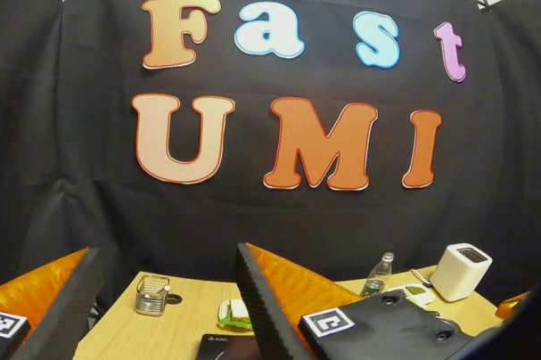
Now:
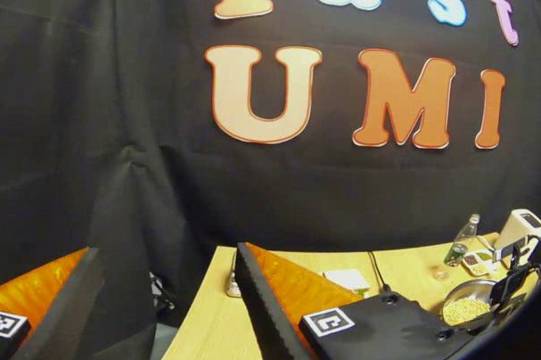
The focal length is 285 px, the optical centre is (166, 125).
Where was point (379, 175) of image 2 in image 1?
[292, 215]
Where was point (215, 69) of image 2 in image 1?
[139, 115]
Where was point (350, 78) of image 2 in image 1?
[262, 126]
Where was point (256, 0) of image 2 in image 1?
[181, 51]
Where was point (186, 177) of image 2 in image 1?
[113, 208]
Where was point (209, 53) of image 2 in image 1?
[135, 101]
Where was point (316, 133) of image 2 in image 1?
[229, 175]
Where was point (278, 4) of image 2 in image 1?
[201, 54]
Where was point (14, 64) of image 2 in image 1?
out of view
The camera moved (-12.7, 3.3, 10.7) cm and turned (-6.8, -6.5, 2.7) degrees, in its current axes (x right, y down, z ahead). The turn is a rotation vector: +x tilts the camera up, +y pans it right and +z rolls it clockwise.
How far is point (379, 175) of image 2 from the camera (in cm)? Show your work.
Match in image 1: (292, 215)
Lens distortion: too large to triangulate
Depth by eye ≈ 64.7 cm
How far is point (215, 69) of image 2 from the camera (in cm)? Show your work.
Match in image 1: (139, 115)
Lens distortion: too large to triangulate
Depth by eye ≈ 79.9 cm
